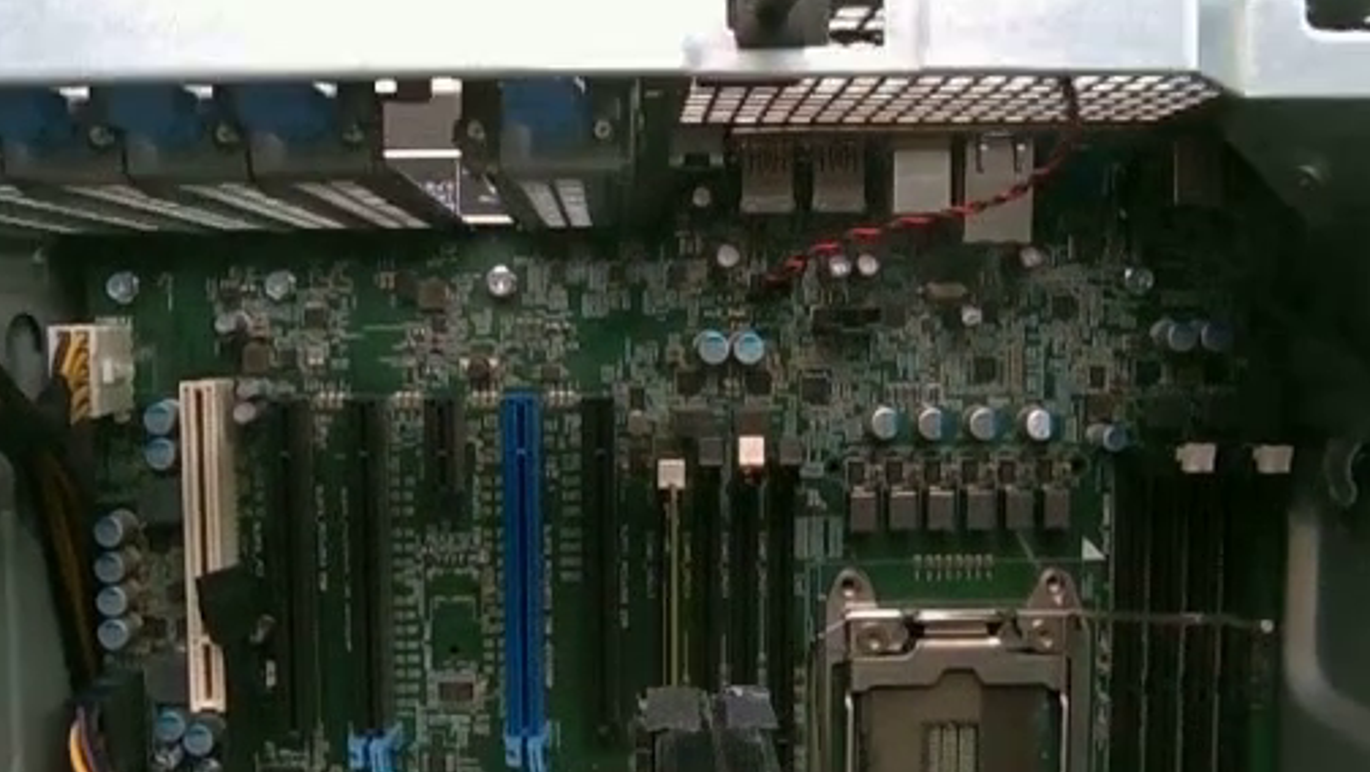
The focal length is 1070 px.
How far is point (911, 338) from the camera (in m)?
0.290
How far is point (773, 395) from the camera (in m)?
0.290
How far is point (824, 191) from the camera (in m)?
0.271
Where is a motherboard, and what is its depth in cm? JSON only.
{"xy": [447, 496], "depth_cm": 29.0}
